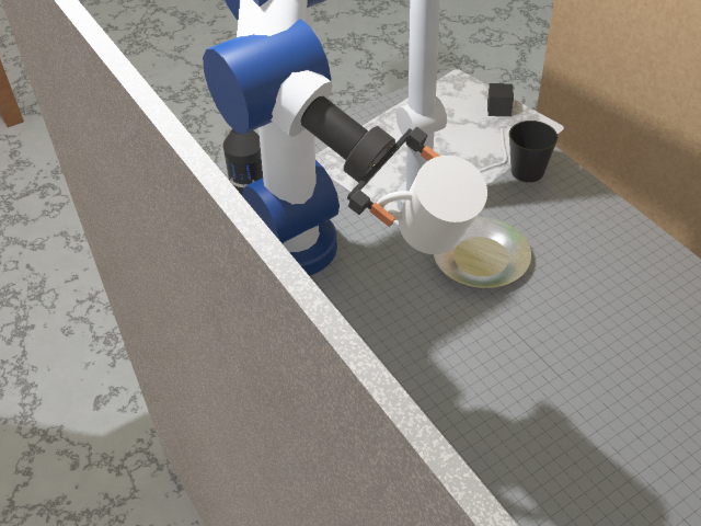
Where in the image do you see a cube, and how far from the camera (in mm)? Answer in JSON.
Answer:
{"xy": [500, 100], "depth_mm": 1679}

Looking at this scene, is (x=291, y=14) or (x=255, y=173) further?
(x=255, y=173)

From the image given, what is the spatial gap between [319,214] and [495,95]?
0.522m

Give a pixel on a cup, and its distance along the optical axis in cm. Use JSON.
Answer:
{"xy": [529, 160], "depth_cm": 152.3}

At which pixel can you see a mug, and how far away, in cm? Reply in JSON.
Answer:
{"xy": [439, 204], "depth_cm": 97.1}

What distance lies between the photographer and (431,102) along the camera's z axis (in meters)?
1.351

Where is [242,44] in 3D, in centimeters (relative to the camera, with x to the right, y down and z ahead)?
(-12.6, -25.6, 100.8)

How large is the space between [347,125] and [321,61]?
84 millimetres

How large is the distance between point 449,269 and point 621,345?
0.979 ft

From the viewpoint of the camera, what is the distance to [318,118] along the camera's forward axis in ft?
3.359

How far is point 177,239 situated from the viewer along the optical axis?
874mm

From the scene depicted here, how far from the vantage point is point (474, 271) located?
4.658 ft

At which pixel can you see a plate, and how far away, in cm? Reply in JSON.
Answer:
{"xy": [487, 254], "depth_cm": 144.5}

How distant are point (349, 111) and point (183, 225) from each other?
962 mm

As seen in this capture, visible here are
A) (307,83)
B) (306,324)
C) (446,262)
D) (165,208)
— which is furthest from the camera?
(446,262)

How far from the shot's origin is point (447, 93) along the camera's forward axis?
176.4 centimetres

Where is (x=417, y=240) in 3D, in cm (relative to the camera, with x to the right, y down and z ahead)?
(8.1, -2.7, 103.4)

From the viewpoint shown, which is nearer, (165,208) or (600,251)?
(165,208)

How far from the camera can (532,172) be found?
1.548 metres

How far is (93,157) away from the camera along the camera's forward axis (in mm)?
1115

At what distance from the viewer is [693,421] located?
3.986 ft
